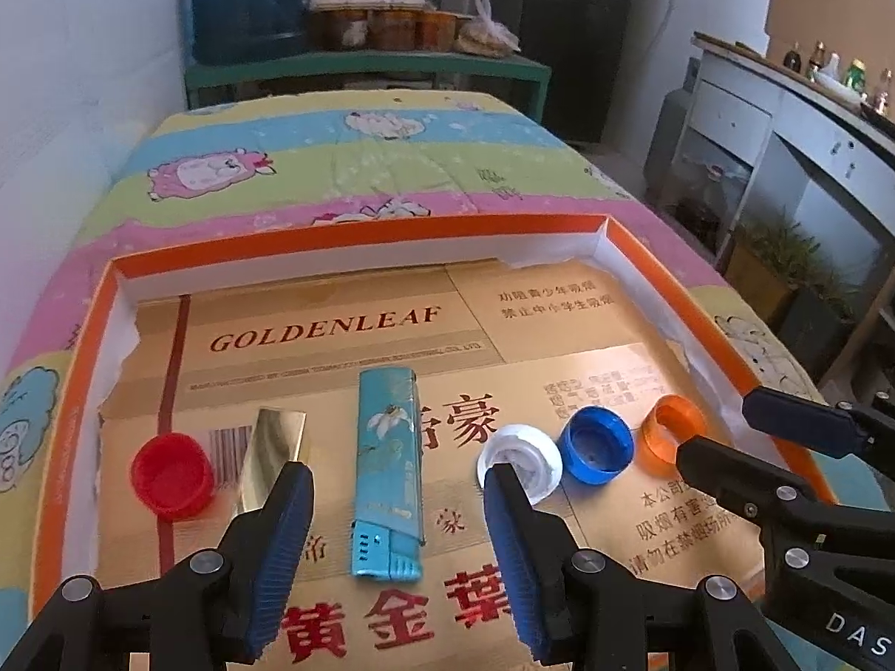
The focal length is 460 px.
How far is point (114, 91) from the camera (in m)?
0.366
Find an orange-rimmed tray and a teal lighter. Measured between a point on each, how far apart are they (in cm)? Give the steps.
Orange-rimmed tray: pixel (351, 234), depth: about 23.5 cm
Teal lighter: pixel (386, 471), depth: about 15.2 cm
Difference in the image plane: about 10.6 cm
Depth difference = 23.5 - 15.2 = 8.3 cm
Distance = sqrt(difference in the image plane^2 + depth difference^2) = sqrt(10.6^2 + 8.3^2) = 13.5 cm
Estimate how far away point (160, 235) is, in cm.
28.1
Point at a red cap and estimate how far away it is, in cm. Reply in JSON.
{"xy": [171, 476], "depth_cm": 14.5}
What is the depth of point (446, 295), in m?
0.241
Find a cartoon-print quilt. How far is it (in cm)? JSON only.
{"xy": [380, 160], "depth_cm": 37.8}
